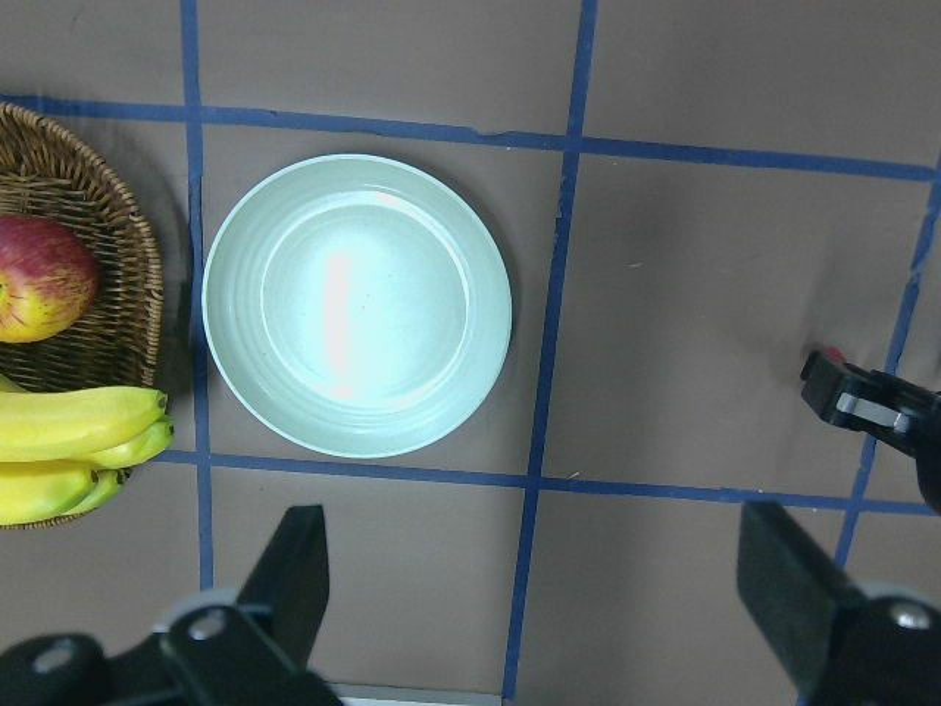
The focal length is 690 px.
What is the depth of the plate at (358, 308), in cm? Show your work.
True size ≈ 19.6 cm
Edge pixels: (203, 305), (510, 305)
Size in the image = 510 - 203 = 307 px
Depth = focal length * true size / size in the image = 690 * 19.6 / 307 = 44.1 cm
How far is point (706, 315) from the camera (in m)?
0.465
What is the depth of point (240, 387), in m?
0.453
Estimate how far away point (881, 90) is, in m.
0.425
